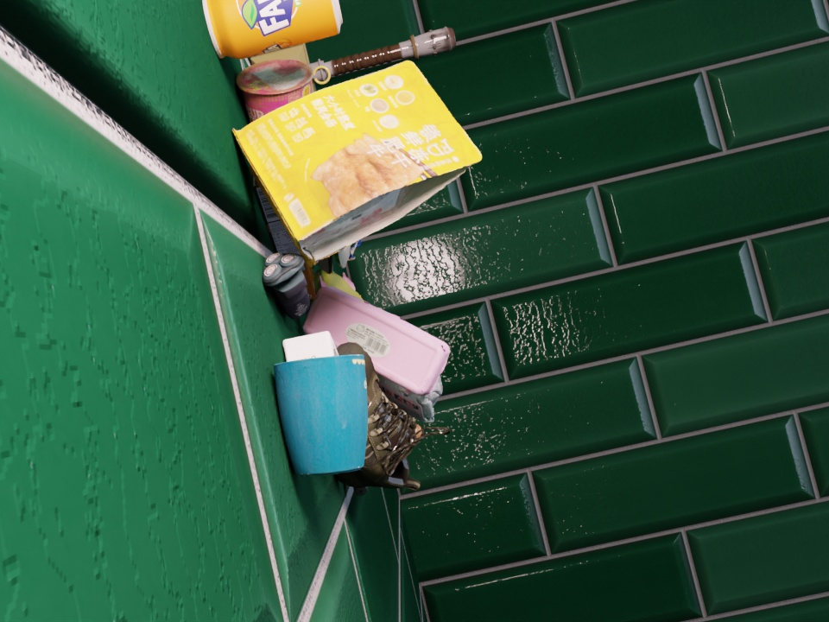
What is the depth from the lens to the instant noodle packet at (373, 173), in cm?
85.9
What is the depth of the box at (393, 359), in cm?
103.9
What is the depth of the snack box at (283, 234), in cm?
101.2
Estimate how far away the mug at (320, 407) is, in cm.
74.2
